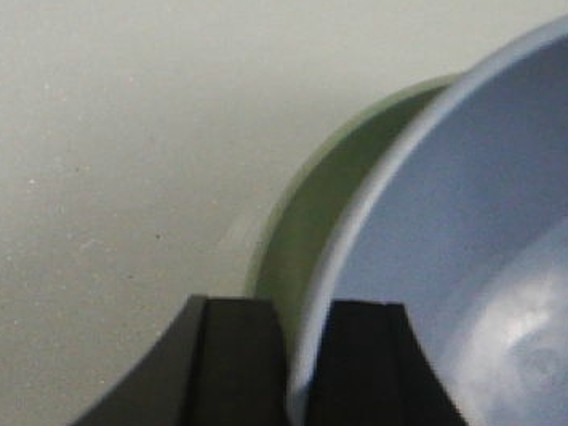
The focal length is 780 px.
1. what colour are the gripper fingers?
black
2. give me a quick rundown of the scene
A blue bowl fills much of the right side, with part of a green round dish showing behind its rim. Both are over a pale speckled surface, and two dark gripper fingers come in from the bottom on either side of the blue rim.
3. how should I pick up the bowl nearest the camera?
Pinch its rim with one finger inside and one outside, then lift it straight up gently.
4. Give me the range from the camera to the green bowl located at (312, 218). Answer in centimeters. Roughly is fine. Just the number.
23
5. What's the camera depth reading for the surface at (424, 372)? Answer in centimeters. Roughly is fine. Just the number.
10
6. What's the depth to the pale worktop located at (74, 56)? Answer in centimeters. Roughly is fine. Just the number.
23
